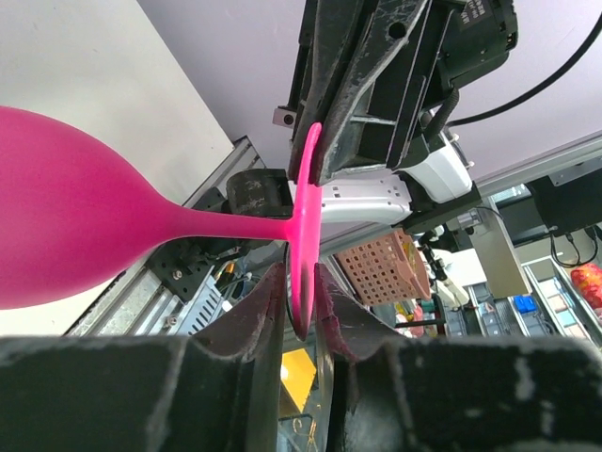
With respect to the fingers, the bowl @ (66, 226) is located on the left.
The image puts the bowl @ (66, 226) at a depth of 110 mm.
